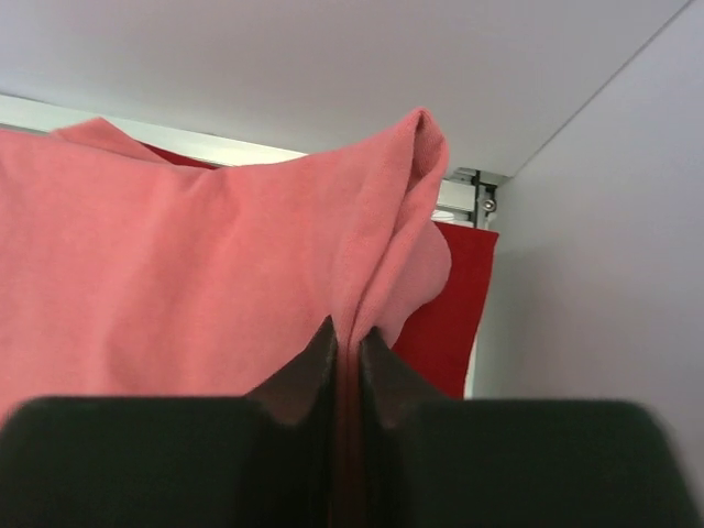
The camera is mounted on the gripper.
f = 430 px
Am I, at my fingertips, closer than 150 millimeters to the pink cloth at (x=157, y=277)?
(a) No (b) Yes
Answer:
b
